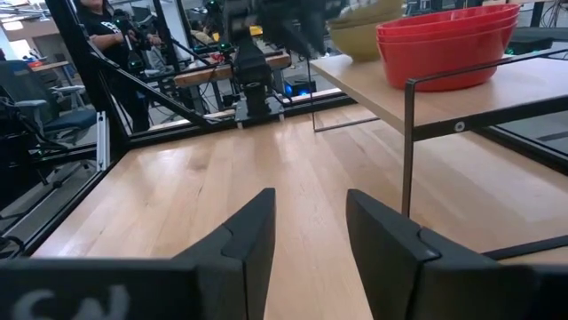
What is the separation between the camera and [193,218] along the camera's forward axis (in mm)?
419

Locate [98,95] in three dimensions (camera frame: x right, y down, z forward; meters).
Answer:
(-0.471, -0.168, 0.728)

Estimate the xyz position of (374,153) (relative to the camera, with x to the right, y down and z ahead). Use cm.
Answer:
(15.3, -1.4, 49.5)

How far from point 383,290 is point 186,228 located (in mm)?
364

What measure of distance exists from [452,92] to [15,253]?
58.1 centimetres

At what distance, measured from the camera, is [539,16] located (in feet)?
8.53

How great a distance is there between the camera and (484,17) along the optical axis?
21.9 centimetres

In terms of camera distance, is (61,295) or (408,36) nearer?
(61,295)

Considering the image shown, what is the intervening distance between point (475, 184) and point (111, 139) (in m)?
0.81

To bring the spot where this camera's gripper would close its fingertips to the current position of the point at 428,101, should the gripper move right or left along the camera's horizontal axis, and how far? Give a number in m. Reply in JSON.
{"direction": "right", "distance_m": 0.107}

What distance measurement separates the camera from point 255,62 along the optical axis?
67.0cm

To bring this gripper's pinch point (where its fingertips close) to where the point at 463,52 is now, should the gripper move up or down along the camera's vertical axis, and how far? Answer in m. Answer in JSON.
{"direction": "up", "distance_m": 0.105}

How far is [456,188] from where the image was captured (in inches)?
14.54

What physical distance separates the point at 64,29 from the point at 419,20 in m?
0.76

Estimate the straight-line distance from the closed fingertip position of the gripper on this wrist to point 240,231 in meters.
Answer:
0.04

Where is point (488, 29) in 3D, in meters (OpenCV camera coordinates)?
(0.156, -0.101, 0.219)

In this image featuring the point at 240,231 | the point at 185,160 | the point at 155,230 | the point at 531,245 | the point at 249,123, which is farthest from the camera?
the point at 249,123

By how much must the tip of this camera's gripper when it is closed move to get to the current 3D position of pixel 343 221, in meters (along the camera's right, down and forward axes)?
(0.062, 0.055, 0.245)

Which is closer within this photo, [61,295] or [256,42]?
[61,295]

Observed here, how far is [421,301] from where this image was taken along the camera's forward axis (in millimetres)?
60

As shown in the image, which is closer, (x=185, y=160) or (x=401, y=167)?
(x=401, y=167)

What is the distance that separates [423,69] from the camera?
248 millimetres

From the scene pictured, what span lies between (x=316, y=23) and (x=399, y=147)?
0.821 ft

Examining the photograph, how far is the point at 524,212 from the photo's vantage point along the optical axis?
31.4 centimetres

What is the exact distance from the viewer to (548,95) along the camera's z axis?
7.84 inches

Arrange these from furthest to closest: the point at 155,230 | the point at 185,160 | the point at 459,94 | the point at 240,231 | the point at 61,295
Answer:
the point at 185,160
the point at 155,230
the point at 459,94
the point at 240,231
the point at 61,295

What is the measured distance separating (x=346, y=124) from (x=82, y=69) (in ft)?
2.13
